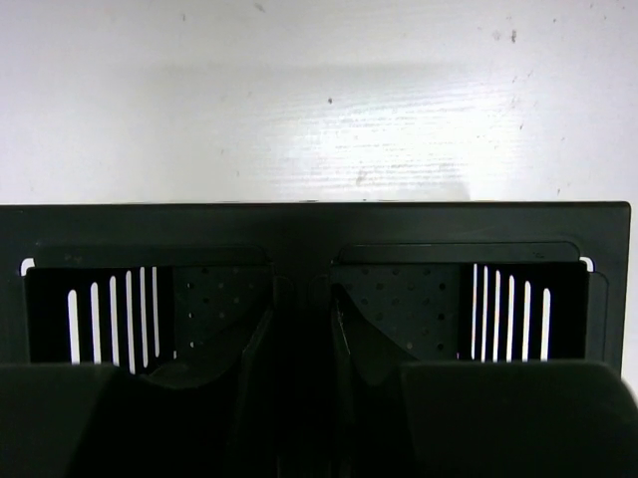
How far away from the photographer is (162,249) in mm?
120

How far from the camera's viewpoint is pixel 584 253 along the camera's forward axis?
119 millimetres

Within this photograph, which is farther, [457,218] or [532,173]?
[532,173]

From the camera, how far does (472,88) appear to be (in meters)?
0.231

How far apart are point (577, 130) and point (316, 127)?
6.14 inches

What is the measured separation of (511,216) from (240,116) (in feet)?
0.568

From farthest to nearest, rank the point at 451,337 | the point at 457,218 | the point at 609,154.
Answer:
the point at 609,154 → the point at 451,337 → the point at 457,218

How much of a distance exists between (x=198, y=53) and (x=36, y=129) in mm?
112

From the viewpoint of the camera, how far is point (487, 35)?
22.7 centimetres

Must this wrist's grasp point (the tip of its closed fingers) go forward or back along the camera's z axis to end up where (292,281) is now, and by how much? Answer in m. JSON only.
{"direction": "back", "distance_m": 0.031}

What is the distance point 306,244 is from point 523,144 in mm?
181

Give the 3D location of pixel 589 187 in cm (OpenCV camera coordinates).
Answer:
(16.3, -3.3, 23.6)

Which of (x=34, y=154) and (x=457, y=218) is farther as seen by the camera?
(x=34, y=154)

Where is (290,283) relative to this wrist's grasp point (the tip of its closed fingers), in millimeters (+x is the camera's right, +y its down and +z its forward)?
(-4, -7, -31)

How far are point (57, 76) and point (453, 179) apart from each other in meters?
0.248

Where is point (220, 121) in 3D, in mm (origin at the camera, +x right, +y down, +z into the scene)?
(-61, -72, 237)

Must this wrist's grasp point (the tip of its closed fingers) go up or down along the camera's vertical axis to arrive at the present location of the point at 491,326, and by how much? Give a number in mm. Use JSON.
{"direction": "down", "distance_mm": 19}

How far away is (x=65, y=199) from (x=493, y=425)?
280mm

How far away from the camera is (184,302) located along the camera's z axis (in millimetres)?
210

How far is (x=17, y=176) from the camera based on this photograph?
0.244m

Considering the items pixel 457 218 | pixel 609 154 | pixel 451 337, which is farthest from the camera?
pixel 609 154

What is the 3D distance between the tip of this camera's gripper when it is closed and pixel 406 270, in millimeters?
78

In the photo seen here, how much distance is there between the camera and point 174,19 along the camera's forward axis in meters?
0.231

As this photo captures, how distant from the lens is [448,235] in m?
0.117

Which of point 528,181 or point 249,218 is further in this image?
point 528,181

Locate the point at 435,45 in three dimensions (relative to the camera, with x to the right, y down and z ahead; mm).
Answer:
(67, -115, 229)

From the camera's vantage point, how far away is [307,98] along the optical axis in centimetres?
23.4
